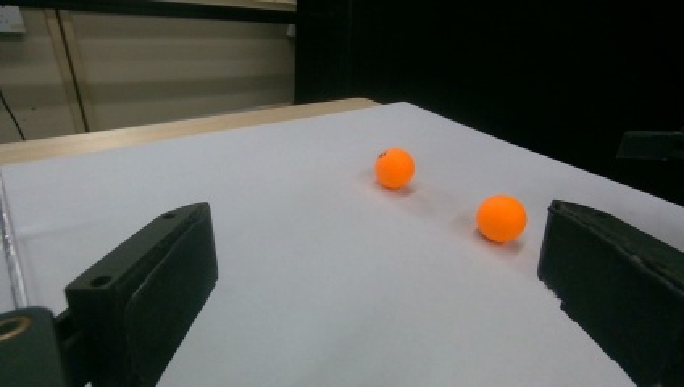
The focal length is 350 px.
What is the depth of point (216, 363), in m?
0.178
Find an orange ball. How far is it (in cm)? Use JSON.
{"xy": [502, 216], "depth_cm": 28.5}
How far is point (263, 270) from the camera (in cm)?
23.9
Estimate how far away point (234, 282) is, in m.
0.226
